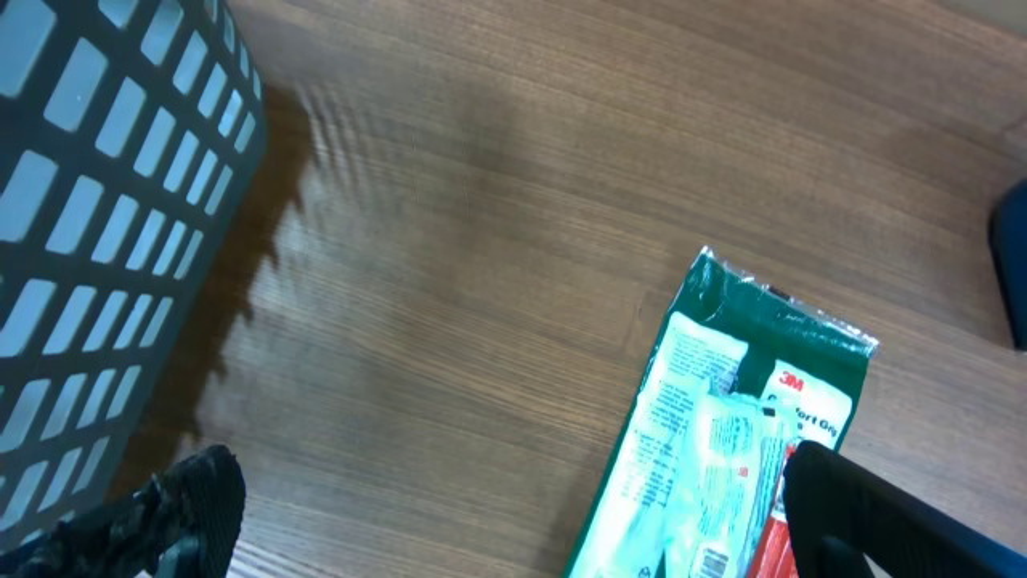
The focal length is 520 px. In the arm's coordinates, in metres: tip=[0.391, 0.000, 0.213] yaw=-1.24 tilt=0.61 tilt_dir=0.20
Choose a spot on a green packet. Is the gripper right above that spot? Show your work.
Green packet: pixel (746, 342)
Spot straight below the gripper: (478, 399)
Error right in the picture ~ 0.165 m
Error up in the picture ~ 0.035 m
Picture right, in the arm's axes = (cos(yaw), sin(yaw)) = (cos(-1.24), sin(-1.24)) = (0.325, -0.946)
Picture up, in the arm's axes = (-sin(yaw), cos(yaw)) = (0.946, 0.325)
Move = error right * picture right + error up * picture up = 0.165 * (0.325, -0.946) + 0.035 * (0.946, 0.325) = (0.087, -0.145) m
Target = tip + move = (0.391, 0.000) + (0.087, -0.145) = (0.478, -0.145) m
Length of the move = sqrt(0.087**2 + (-0.145)**2) = 0.169 m
Lined up (within 0.02 m)? 0.169 >= 0.02, so no
